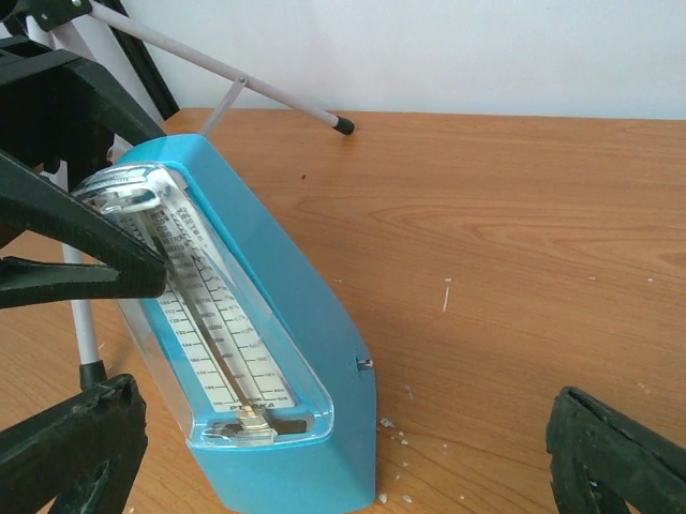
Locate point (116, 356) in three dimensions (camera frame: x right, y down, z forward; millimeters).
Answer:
(-202, 90, 371)

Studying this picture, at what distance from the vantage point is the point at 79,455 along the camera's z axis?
7.4 centimetres

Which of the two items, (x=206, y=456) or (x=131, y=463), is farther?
(x=206, y=456)

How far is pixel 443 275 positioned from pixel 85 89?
0.875 feet

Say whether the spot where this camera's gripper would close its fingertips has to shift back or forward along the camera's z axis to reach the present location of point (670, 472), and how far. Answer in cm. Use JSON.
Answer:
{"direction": "back", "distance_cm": 3.5}

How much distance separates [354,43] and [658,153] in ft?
1.172

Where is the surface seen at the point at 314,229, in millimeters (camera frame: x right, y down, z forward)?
(-28, -26, 425)

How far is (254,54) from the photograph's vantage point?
0.621m

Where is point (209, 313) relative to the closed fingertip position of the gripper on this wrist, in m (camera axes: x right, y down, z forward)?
(-0.054, -0.010, 0.068)

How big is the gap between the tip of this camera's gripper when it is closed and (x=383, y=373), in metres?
0.205

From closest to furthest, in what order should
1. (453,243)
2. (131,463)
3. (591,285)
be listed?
(131,463), (591,285), (453,243)

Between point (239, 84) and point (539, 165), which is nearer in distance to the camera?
point (539, 165)

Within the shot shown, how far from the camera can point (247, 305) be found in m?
0.164

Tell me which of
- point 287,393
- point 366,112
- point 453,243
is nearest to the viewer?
point 287,393

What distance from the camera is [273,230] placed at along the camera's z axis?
185 mm

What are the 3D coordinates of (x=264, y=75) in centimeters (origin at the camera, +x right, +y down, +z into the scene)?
(-12.0, -27.6, 64.2)

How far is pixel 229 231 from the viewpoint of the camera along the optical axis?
154 millimetres

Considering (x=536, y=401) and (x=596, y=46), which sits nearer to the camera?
(x=536, y=401)

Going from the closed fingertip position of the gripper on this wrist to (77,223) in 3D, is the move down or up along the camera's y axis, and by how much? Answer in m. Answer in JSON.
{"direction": "up", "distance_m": 0.042}

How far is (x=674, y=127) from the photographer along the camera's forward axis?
39.3 cm

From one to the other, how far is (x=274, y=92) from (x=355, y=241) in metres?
0.206

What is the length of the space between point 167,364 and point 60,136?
112 mm

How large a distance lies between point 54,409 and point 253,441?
13.3 cm

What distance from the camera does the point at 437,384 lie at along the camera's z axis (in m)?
0.276

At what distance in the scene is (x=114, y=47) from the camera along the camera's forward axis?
733 millimetres

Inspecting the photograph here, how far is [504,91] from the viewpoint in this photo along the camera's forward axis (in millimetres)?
473

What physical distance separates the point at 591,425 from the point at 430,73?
496mm
